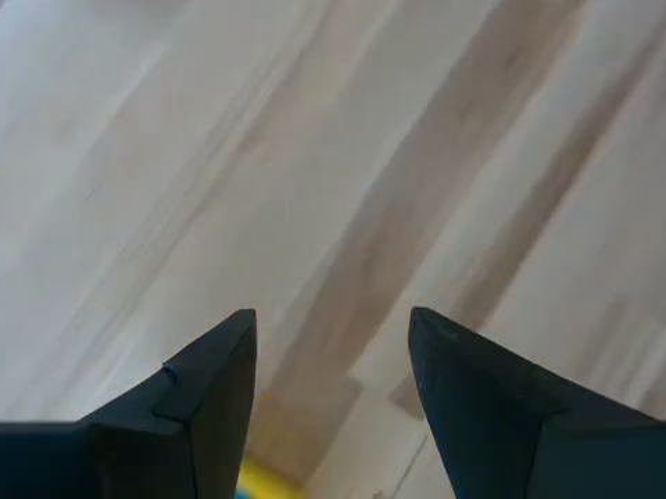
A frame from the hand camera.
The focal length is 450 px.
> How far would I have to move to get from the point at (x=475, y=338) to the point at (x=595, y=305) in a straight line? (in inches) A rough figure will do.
7 inches
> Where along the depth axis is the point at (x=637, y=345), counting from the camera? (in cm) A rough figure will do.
24 centimeters
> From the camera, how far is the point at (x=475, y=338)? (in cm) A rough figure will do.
9 centimeters
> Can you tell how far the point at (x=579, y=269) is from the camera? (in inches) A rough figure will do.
10 inches
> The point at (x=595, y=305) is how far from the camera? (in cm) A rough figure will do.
24 centimeters
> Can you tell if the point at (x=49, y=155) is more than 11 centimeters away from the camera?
yes
